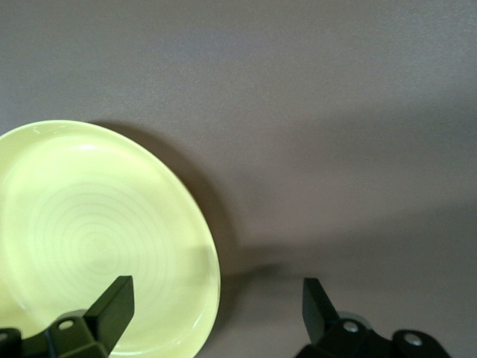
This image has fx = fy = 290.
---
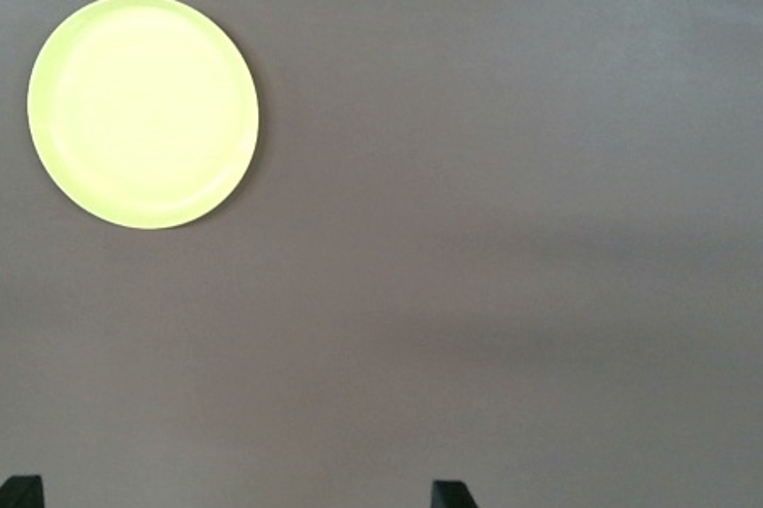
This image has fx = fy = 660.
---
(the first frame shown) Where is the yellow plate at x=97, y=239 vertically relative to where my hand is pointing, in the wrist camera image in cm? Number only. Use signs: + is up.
1.6

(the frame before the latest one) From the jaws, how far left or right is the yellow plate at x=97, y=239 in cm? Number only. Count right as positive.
-8.6

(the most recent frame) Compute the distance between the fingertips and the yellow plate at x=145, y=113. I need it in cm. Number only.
43.1

